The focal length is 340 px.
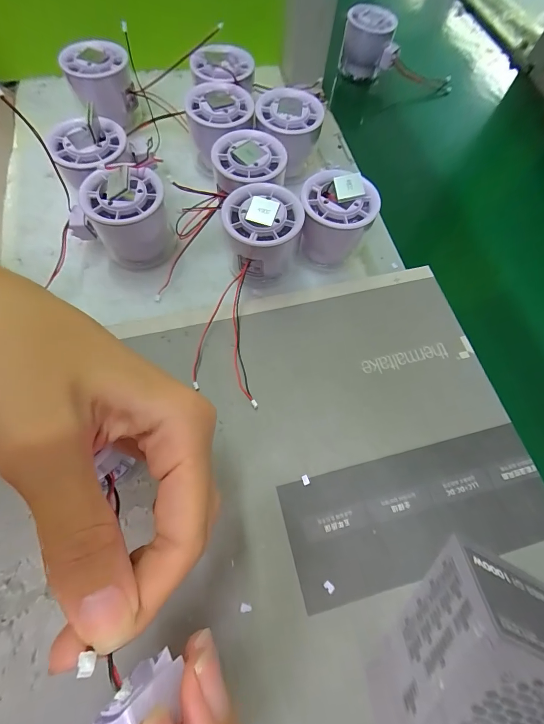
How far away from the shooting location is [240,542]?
0.202m

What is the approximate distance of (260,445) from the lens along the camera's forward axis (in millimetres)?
224

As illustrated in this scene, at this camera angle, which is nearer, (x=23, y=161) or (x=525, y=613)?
(x=525, y=613)

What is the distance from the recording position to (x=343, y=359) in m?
0.250

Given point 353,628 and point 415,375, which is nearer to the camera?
point 353,628

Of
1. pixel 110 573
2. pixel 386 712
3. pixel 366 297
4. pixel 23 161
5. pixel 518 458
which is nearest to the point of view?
pixel 110 573

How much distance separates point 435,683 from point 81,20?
1.711ft

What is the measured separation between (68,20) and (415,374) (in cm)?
40.8

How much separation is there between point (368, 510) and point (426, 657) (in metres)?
0.077

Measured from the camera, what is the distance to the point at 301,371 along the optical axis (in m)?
0.245

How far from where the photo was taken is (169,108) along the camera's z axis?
12.80 inches

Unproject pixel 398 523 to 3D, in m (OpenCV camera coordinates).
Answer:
(0.079, 0.100, 0.209)

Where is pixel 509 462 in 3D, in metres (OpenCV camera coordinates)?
(0.157, 0.066, 0.223)

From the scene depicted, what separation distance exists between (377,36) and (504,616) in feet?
1.834

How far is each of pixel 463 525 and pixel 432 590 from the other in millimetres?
42

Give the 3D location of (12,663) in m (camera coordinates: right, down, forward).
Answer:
(-0.133, 0.155, 0.173)

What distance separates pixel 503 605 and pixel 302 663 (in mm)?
119

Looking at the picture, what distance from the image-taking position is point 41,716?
0.542 feet

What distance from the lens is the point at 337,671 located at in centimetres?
17.8

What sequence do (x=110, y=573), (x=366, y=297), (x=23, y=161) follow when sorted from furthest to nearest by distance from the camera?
1. (x=23, y=161)
2. (x=366, y=297)
3. (x=110, y=573)

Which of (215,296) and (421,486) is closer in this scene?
(421,486)

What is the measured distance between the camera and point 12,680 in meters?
0.171

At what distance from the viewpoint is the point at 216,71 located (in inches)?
11.66
